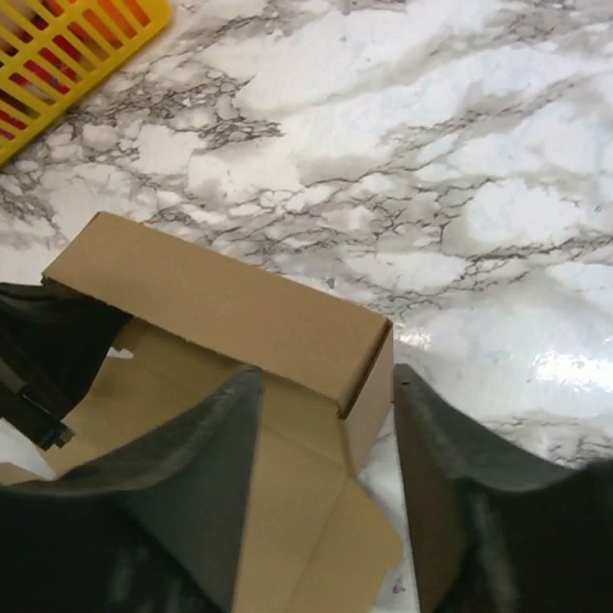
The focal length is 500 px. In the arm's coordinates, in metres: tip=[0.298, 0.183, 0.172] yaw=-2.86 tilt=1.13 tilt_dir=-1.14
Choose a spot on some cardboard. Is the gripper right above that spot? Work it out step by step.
Cardboard: at (212, 313)
Spot straight below the gripper: (414, 401)
Offset right in the picture ≈ -0.076 m
Offset up in the picture ≈ 0.037 m
Picture right, in the arm's axes = (cos(yaw), sin(yaw)) = (cos(-2.86), sin(-2.86)) = (-0.961, -0.278)
Picture up, in the arm's axes = (-sin(yaw), cos(yaw)) = (0.278, -0.961)
Move = offset right · picture right + offset up · picture up = -0.076 · (-0.961, -0.278) + 0.037 · (0.278, -0.961) = (0.083, -0.014) m
Goal = tip + move = (0.298, 0.183) + (0.083, -0.014) = (0.381, 0.169) m
Length of the move = √(0.083² + (-0.014)²) = 0.084 m
Lined up (within 0.02 m)? 0.084 ≥ 0.02, so no
